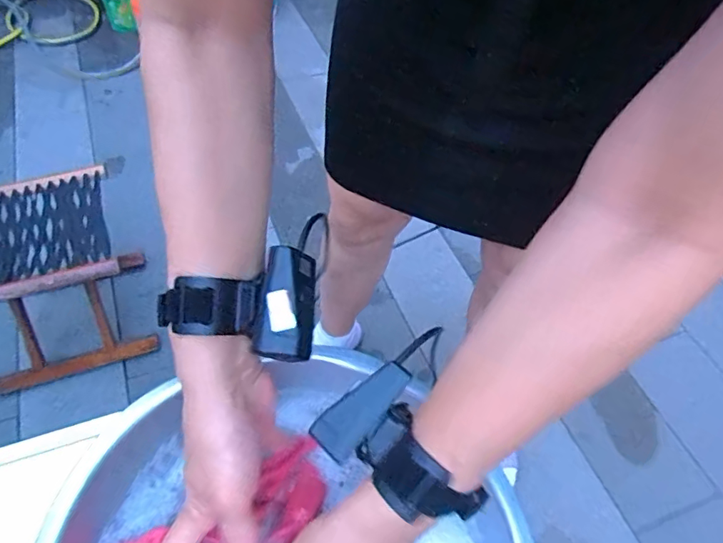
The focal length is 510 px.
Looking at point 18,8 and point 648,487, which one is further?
point 18,8

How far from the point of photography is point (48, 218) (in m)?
0.896

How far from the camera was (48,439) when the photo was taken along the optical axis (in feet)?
1.495

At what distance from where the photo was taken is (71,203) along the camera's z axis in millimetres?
922

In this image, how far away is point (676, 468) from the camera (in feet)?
3.433

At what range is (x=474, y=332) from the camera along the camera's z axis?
0.299 meters

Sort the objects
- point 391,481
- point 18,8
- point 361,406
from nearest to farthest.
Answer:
point 391,481
point 361,406
point 18,8

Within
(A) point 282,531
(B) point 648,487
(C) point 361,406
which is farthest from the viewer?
(B) point 648,487

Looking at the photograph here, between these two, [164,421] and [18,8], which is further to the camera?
[18,8]

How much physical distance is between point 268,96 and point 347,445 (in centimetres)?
22.9

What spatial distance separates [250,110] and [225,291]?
117 millimetres

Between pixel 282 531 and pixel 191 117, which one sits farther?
pixel 282 531

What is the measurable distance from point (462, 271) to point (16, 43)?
6.202 feet

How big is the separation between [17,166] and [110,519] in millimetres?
1419

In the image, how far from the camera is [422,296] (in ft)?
4.223

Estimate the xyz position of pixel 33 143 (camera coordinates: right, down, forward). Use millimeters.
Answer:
(-1020, -399, 1519)

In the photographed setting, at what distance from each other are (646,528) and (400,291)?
2.222 feet

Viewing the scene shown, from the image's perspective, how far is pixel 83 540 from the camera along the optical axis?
332mm

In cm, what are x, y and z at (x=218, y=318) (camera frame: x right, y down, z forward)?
(-8.8, 2.9, 30.5)

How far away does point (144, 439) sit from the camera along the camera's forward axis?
1.215 ft

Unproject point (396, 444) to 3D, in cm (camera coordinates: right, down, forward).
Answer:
(2.0, 10.0, 29.4)

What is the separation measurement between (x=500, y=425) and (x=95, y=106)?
1825mm

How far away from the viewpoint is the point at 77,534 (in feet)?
1.073
